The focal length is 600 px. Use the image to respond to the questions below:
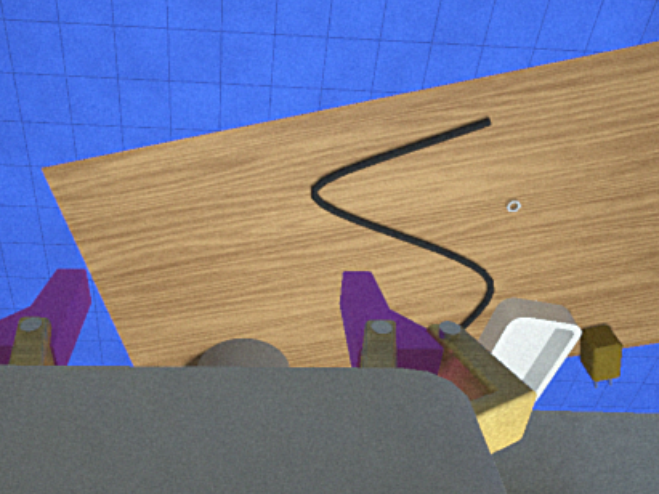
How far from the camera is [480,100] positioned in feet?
1.437

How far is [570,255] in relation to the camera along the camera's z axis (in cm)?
52.8

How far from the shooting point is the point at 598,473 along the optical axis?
2.279 m

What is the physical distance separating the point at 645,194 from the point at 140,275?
41.1 centimetres

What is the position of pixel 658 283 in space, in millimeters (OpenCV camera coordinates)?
(283, 31, 556)

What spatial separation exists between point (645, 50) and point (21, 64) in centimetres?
42.3

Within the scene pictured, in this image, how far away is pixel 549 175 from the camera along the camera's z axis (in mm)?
480

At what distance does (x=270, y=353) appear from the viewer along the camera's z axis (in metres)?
0.540

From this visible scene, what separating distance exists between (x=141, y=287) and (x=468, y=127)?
0.292 meters

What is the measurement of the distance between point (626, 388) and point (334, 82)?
0.443 metres

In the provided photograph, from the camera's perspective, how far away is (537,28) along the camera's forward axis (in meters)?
0.414

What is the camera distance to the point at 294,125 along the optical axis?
17.00 inches

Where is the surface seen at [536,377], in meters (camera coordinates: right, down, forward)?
(0.191, 0.122, 0.586)

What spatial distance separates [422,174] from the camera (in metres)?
0.467
